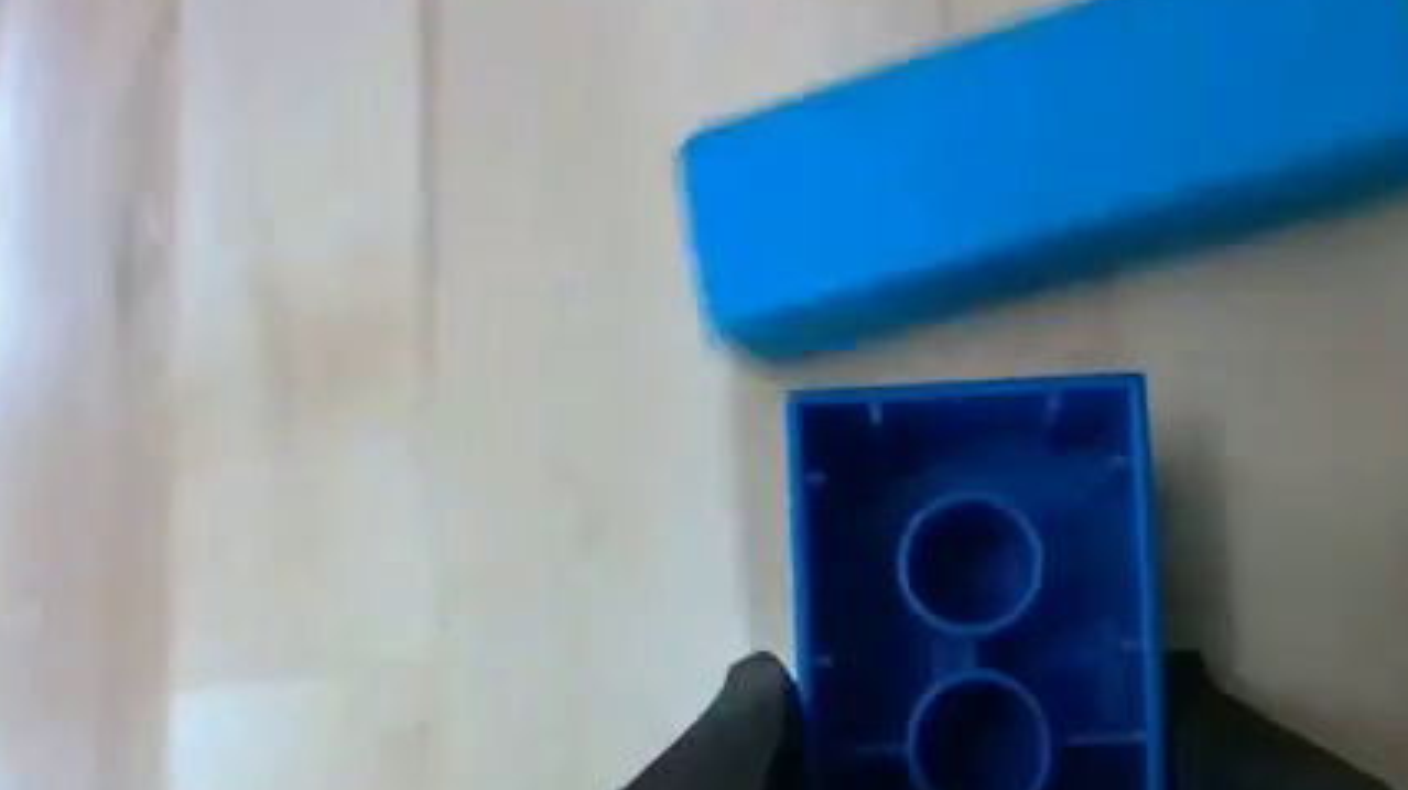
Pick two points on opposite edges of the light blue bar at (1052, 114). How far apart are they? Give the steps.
True span ≈ 2.6 cm
Edge pixels: (1022, 22), (1105, 276)
Span in pixels = √((1105 − 1022)² + (276 − 22)²) = 267 px
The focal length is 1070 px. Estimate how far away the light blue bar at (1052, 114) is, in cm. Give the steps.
Distance = focal length × true span / span in pixels = 1070 × 2.6 / 267 = 10.4 cm
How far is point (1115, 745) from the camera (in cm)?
9.0
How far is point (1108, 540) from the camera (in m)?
0.094
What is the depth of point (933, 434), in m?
0.096
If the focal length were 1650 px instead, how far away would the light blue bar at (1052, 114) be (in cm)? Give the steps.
Distance = focal length × true span / span in pixels = 1650 × 2.6 / 267 = 16.1 cm
